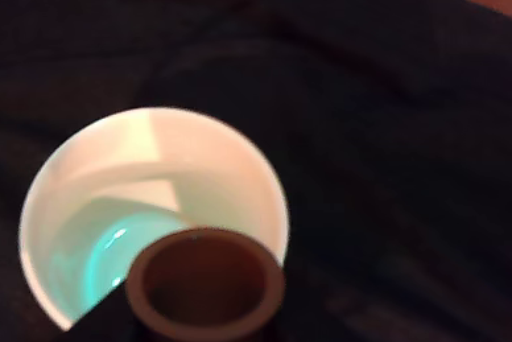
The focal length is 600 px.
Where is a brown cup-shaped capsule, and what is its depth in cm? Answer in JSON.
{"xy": [206, 285], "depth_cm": 11.0}
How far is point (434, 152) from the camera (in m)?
0.296
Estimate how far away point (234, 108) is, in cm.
30.5
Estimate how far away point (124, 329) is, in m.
0.099
